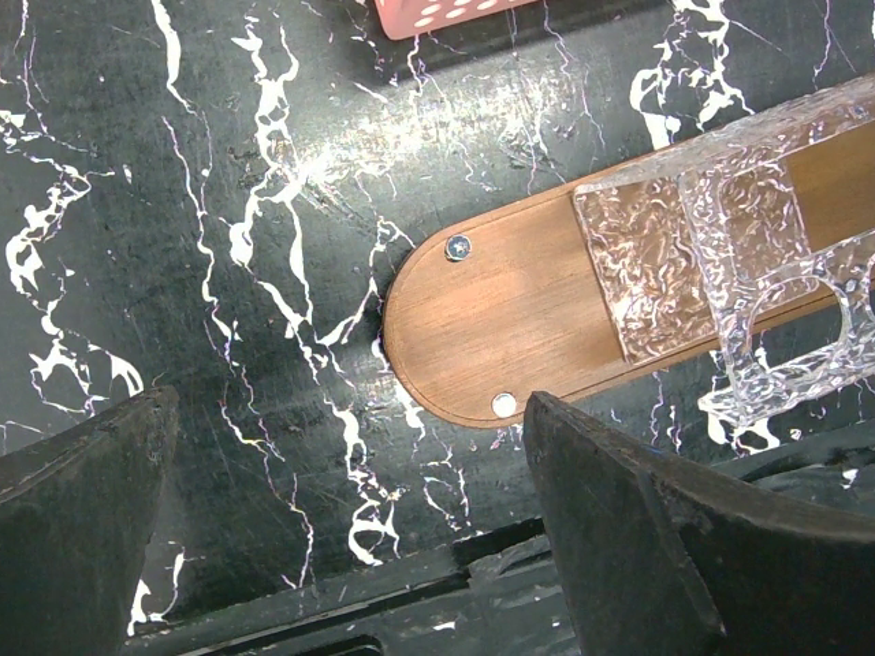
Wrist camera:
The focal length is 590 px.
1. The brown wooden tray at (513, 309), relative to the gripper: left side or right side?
Right
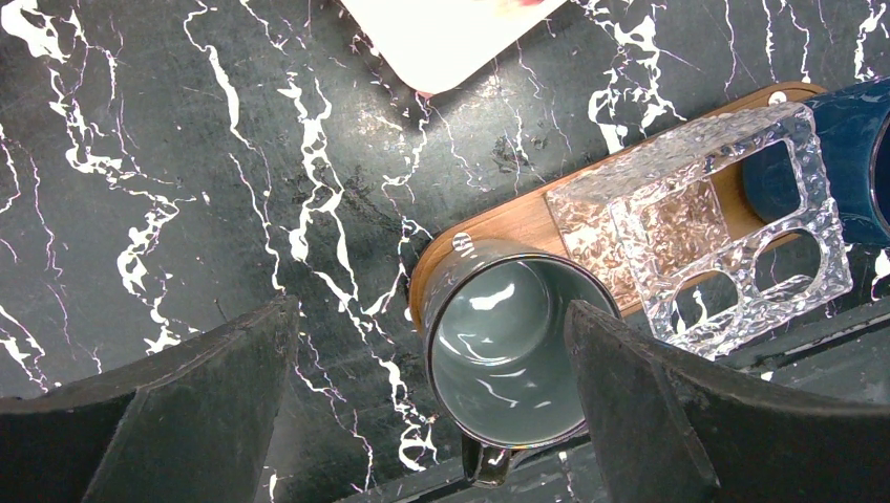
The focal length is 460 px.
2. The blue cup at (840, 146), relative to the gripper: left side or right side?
Right
